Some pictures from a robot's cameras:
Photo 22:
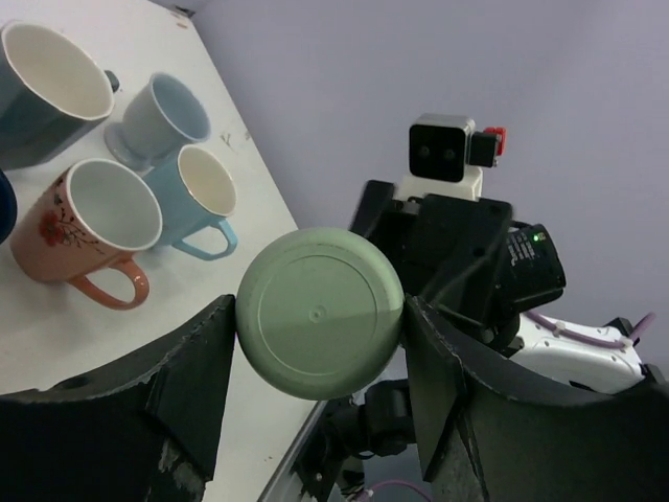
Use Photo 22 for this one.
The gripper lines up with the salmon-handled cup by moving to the left.
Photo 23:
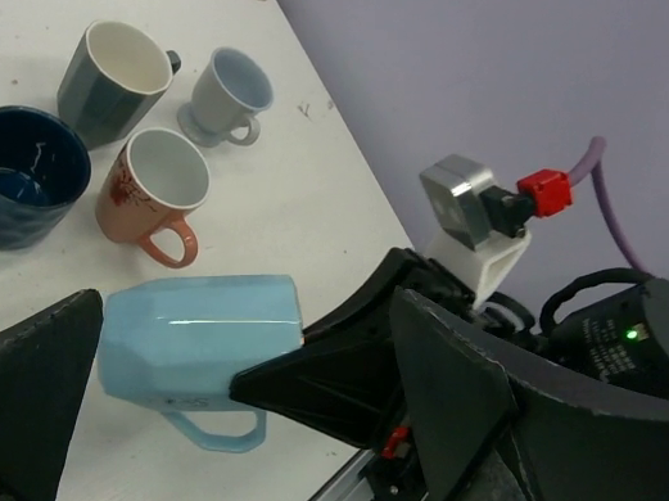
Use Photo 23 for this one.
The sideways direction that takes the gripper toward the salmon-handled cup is left.
